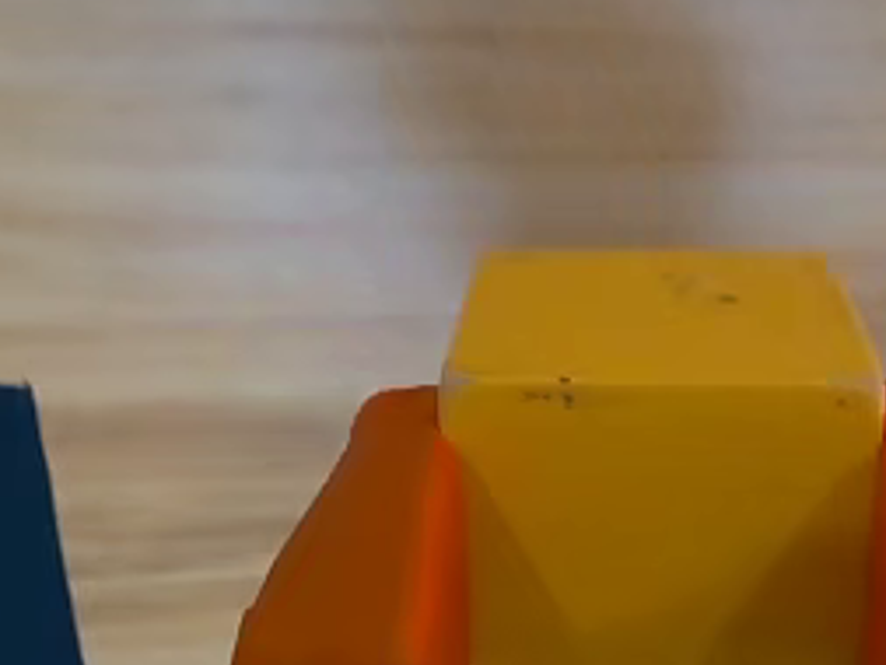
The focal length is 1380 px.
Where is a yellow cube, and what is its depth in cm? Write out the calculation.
Position in the image: (660, 418)
Endpoints: (471, 491), (870, 491)
Apparent span = 870 − 471 = 399 px
True span ≈ 3.9 cm
Distance from the camera = focal length × true span / apparent span = 1380 × 3.9 / 399 = 13.5 cm
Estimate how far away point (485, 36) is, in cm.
19.0
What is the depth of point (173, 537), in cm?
21.9
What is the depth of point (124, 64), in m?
0.188
